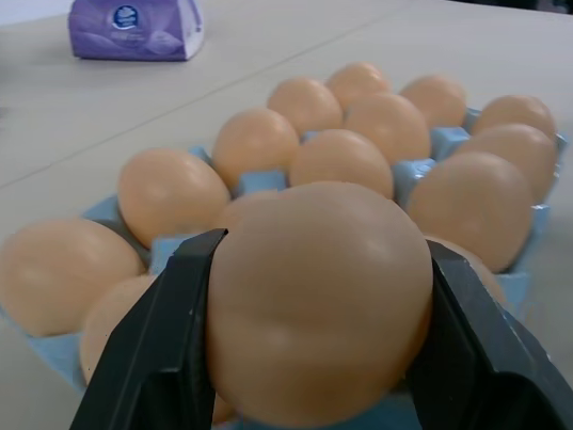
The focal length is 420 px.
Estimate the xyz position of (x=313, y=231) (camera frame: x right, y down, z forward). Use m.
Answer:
(0.004, 0.003, 0.071)

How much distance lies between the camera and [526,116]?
0.23 meters

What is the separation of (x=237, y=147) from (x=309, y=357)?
0.14 meters

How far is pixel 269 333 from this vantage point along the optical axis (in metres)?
0.07

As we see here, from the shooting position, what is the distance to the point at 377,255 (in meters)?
0.07

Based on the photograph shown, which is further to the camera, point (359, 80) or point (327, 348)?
point (359, 80)

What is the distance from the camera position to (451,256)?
79 mm

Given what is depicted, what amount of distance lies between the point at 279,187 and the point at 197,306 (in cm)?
11.7

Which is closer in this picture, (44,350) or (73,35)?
(44,350)

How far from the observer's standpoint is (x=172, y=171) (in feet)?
0.55

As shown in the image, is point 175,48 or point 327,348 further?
point 175,48

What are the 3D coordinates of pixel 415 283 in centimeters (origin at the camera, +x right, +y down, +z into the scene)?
(2.2, 1.2, 7.1)

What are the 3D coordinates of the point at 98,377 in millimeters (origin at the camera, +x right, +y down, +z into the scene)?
(-27, 23, 59)

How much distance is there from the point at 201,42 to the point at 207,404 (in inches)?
18.54

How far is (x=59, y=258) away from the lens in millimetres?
131

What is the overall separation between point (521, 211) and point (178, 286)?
0.13 metres

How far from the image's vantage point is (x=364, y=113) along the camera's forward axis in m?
0.22

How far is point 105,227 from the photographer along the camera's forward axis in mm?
150

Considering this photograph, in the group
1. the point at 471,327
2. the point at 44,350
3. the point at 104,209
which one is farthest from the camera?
the point at 104,209

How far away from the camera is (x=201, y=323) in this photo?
0.222 ft

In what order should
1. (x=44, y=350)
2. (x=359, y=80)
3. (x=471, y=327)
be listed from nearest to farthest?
(x=471, y=327)
(x=44, y=350)
(x=359, y=80)

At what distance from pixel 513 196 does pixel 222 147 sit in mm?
123

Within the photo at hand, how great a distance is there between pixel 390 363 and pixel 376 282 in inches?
0.55
